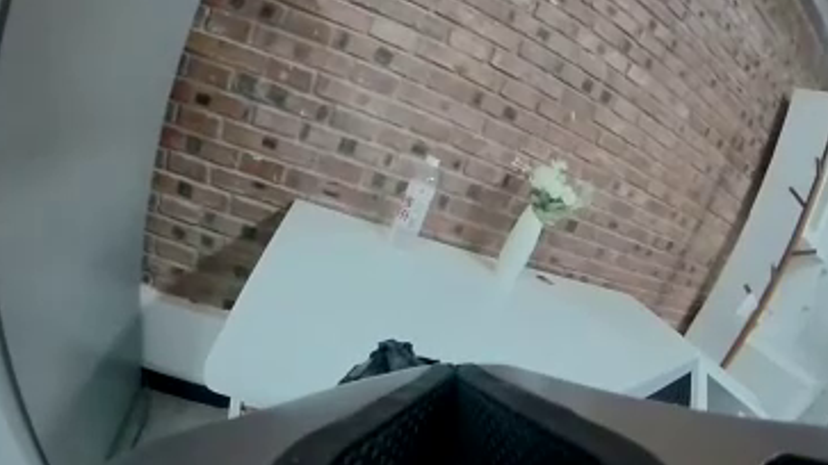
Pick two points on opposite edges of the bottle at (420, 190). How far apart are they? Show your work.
Actual size ≈ 19.7 cm
Edge pixels: (402, 238), (433, 157)
Size in pixels = sqrt((433 - 402)^2 + (238 - 157)^2) = 87 px
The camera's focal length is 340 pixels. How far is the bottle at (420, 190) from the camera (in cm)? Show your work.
Distance from the camera = focal length * actual size / size in pixels = 340 * 19.7 / 87 = 77.0 cm
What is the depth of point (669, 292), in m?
1.353
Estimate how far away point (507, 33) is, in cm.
82.6
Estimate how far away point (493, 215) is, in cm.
97.5
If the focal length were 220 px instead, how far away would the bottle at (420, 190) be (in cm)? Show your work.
Distance from the camera = focal length * actual size / size in pixels = 220 * 19.7 / 87 = 49.8 cm
